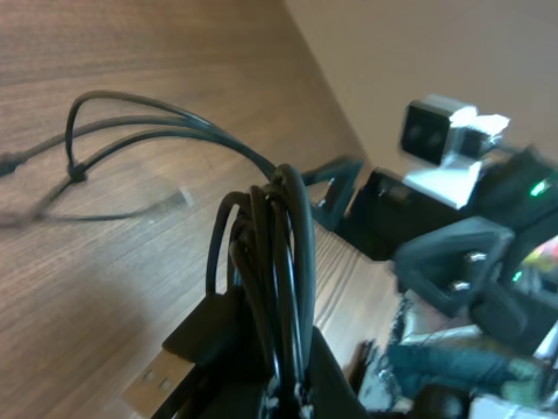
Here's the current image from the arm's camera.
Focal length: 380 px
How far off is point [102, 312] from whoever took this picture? 0.31 metres from the camera.
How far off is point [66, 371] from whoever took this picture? 0.28 metres from the camera.
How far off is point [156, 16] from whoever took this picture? 0.48 metres from the camera.
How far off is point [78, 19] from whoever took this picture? 0.39 metres from the camera.
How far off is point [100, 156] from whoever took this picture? 0.36 metres from the camera.
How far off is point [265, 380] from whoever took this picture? 0.07 metres from the camera.
